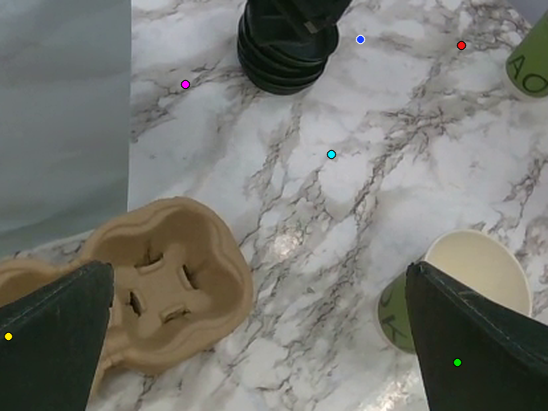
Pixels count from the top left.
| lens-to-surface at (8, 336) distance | 9.3 centimetres |
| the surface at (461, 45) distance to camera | 62.8 centimetres |
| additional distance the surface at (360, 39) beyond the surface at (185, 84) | 8.7 centimetres |
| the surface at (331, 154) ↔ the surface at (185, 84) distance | 15.6 centimetres |
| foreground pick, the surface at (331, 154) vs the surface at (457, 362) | the surface at (457, 362) |
